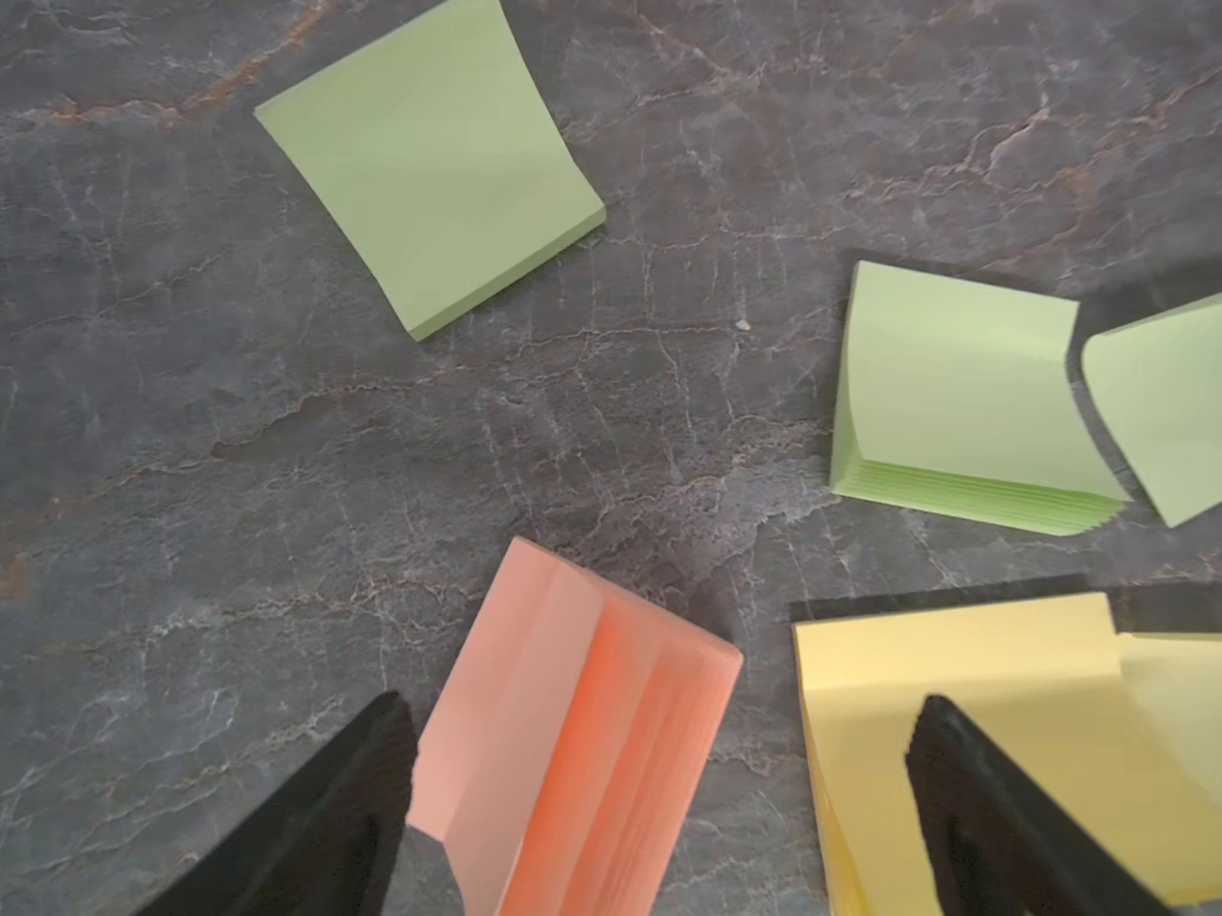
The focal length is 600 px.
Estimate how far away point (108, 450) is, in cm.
18.6
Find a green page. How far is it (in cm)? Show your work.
Position in the image: (419, 136)
Opposite edges: (339, 223), (544, 104)
Apparent size = sqrt((544 - 339)^2 + (223 - 104)^2) = 237 px
True size ≈ 7.4 cm
Depth = focal length * true size / apparent size = 600 * 7.4 / 237 = 18.7 cm
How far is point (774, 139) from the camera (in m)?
0.219
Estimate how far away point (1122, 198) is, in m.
0.221
